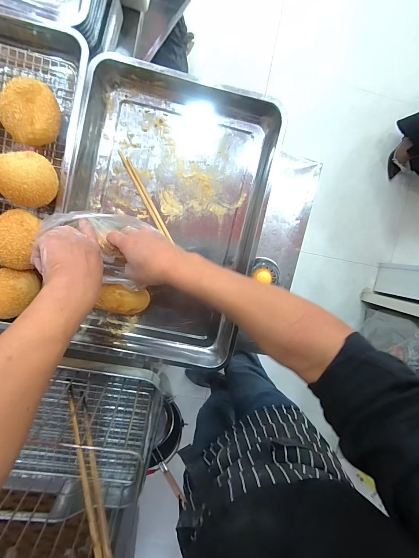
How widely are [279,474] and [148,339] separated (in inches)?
12.52

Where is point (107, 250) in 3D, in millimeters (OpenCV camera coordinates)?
(-165, -46, 462)

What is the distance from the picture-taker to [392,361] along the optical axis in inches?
10.74

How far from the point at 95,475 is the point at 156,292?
308 mm

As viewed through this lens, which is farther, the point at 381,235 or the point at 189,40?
the point at 381,235

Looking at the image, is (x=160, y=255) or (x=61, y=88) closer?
(x=160, y=255)

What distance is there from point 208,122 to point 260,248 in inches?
9.75

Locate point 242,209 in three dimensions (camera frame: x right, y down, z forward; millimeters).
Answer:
(63, -130, 535)

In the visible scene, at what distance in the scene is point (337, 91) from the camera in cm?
135.7

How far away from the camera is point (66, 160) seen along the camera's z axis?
0.46 meters

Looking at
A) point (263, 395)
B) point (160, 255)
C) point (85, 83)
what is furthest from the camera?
point (263, 395)

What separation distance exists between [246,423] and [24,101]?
763mm

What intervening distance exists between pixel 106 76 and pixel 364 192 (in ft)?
4.23

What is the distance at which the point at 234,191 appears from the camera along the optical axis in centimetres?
53.0

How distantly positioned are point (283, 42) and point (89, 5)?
1210 mm

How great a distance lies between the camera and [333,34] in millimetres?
1325

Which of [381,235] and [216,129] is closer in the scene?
[216,129]

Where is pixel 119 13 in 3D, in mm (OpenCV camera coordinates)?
(-196, -580, 622)

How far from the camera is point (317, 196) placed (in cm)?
140.5

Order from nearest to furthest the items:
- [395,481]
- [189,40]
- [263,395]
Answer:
[395,481], [263,395], [189,40]

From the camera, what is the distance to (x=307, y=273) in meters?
1.44

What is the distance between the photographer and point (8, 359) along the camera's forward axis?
254mm

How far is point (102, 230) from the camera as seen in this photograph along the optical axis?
0.47 meters
